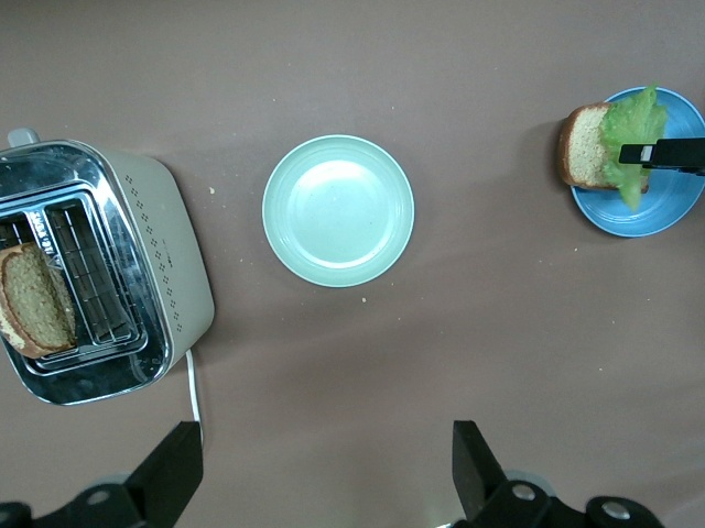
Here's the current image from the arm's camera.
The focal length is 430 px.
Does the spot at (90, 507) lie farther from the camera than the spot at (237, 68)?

no

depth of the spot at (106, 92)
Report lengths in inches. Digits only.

21.3

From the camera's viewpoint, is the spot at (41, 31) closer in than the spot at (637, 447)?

yes

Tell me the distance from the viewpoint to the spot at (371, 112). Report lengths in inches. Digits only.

22.2

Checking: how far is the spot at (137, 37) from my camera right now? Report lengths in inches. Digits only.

21.0

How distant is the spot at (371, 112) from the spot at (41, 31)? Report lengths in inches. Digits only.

16.6

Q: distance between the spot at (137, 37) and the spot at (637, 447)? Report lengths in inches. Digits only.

36.8

